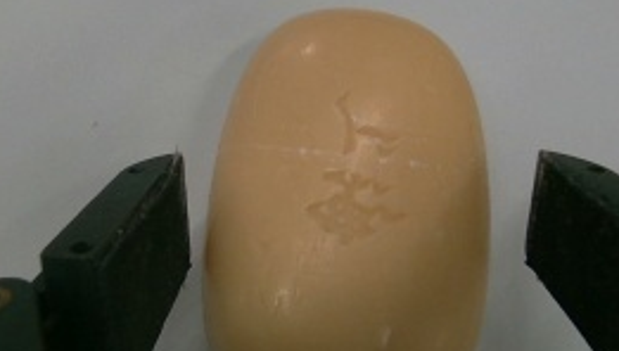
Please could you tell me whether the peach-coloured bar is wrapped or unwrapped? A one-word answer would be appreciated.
Unwrapped
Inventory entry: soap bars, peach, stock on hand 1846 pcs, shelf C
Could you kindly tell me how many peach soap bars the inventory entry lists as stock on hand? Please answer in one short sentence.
The entry lists 1846 pcs in stock.
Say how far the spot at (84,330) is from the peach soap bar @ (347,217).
50 mm
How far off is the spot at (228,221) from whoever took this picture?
102 mm
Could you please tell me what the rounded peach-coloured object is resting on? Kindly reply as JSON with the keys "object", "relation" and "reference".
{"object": "rounded peach-coloured object", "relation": "on", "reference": "pale grey surface"}
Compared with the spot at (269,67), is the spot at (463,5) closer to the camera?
No
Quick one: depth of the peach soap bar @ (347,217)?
98 mm
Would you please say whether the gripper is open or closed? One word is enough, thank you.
Open
